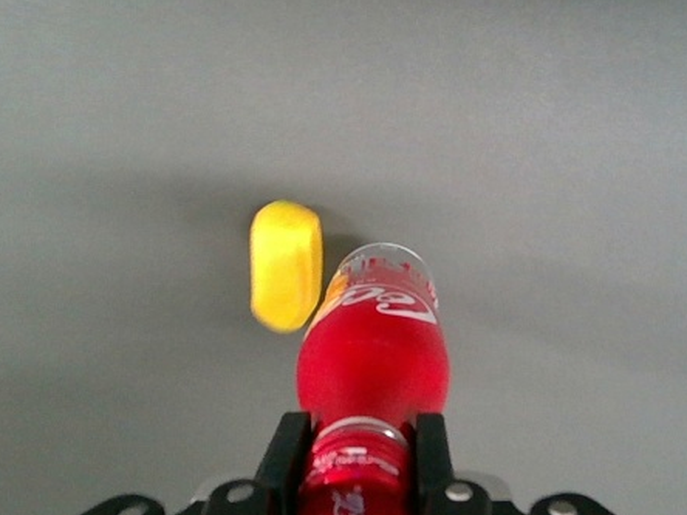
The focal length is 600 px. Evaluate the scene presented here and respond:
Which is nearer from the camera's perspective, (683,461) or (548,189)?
(548,189)

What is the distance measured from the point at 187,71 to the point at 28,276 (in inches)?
7.30

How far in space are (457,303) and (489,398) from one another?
0.076m

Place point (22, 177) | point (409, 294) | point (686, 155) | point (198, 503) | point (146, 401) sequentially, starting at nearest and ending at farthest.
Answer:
1. point (198, 503)
2. point (409, 294)
3. point (686, 155)
4. point (22, 177)
5. point (146, 401)

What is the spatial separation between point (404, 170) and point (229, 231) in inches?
4.89

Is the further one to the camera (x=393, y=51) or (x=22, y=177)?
(x=22, y=177)

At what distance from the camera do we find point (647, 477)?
425mm

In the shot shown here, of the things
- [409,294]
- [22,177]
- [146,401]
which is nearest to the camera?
[409,294]

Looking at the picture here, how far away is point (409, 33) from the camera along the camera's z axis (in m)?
0.360

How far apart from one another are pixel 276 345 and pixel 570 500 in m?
0.336

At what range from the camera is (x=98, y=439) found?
1.527 feet

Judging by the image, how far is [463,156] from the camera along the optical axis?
376 millimetres

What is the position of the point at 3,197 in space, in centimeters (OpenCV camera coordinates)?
(-22.9, -4.1, 42.0)

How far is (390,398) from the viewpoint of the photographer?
0.150m

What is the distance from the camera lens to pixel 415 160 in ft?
1.248

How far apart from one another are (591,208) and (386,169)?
0.448 ft

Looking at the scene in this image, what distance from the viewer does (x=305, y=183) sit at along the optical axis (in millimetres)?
393

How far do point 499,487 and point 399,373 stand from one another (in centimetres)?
32.3

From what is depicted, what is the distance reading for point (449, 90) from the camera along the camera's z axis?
36.6cm

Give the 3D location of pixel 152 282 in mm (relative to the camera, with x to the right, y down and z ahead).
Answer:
(-131, 17, 425)

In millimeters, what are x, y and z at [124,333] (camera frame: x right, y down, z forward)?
(-155, 54, 438)

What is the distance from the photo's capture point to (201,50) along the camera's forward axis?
1.239 feet

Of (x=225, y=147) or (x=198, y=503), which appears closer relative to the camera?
(x=198, y=503)
